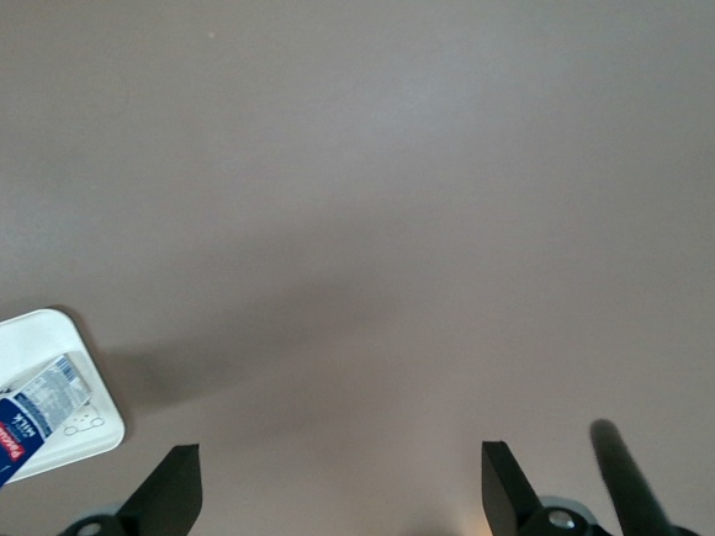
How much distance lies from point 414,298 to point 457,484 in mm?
305

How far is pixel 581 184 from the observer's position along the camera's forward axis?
0.612 metres

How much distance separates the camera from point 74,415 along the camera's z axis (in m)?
0.670

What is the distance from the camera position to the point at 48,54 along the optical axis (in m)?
0.575

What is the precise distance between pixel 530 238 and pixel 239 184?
15.16 inches

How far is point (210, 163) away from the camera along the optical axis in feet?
1.981

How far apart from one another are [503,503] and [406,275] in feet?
1.701

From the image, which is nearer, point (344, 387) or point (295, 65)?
point (295, 65)

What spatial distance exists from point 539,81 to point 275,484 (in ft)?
2.187

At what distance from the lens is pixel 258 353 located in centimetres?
66.1

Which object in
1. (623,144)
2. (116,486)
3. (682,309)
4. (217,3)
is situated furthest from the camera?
(116,486)

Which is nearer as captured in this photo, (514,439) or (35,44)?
(35,44)

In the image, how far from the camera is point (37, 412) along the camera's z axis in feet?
1.848

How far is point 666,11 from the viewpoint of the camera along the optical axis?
0.565 m

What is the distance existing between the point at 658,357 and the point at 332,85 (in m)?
0.589

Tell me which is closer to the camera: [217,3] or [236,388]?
[217,3]

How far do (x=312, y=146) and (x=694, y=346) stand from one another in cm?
60.6

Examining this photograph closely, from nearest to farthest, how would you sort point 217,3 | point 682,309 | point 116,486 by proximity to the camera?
1. point 217,3
2. point 682,309
3. point 116,486

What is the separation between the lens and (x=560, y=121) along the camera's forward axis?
1.947ft

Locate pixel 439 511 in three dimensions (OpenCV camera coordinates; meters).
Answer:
(0.127, 0.378, 0.723)

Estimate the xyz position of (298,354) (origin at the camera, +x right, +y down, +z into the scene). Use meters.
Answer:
(-0.081, 0.120, 0.662)

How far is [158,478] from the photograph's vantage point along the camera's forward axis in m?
0.126

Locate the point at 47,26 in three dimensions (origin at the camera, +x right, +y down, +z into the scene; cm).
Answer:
(-36.1, -28.2, 56.8)
